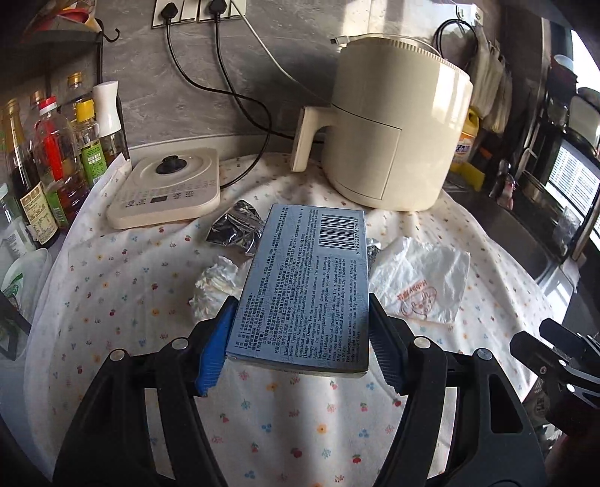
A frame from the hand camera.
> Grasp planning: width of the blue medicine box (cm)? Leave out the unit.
6.1
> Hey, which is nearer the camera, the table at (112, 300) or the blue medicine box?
blue medicine box
